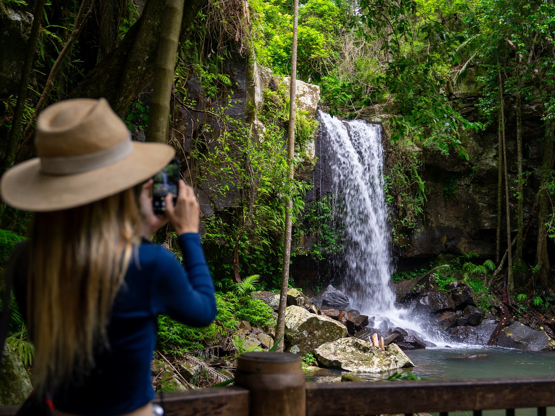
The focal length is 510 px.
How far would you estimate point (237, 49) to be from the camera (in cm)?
881

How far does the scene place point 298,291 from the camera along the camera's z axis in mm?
11439

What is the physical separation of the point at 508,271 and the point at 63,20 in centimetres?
1257

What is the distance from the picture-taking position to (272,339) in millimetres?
8314

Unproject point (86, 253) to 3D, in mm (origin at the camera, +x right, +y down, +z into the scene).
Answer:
(-420, 99, 1163)

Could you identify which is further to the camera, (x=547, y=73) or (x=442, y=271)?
(x=442, y=271)

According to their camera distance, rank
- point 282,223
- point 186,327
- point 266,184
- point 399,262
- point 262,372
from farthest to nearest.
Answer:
point 399,262 > point 282,223 > point 266,184 > point 186,327 > point 262,372

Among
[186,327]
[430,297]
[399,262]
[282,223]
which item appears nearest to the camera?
[186,327]

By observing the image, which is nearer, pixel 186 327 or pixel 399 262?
pixel 186 327

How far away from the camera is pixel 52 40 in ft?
19.5

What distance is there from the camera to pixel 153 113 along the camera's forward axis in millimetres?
2529

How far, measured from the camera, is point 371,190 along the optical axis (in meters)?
14.4

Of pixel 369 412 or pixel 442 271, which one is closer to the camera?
pixel 369 412

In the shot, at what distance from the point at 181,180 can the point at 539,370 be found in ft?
28.6

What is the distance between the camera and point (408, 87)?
4613 millimetres

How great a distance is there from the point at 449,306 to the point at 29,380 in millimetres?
11023

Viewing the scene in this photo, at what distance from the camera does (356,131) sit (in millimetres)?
14172

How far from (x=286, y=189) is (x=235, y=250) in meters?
1.76

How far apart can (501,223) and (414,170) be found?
11.0ft

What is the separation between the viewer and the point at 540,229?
1366 cm

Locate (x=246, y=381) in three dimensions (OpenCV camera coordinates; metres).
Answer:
(-0.10, 0.58, 1.71)

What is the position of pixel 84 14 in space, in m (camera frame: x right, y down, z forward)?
(-2.14, -2.16, 5.89)

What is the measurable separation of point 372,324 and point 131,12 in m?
8.24
